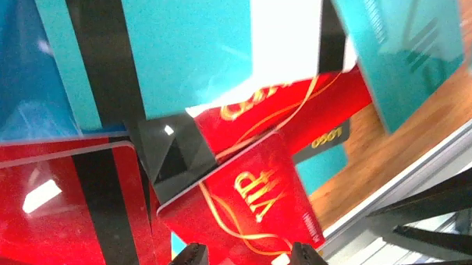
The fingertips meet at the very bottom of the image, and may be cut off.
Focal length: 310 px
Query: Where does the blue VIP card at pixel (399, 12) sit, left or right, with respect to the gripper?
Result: right
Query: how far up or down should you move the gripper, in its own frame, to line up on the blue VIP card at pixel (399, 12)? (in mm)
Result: 70 up
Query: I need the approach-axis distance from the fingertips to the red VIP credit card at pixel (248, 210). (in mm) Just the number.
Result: 33
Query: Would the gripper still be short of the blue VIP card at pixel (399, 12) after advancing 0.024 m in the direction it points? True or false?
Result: True
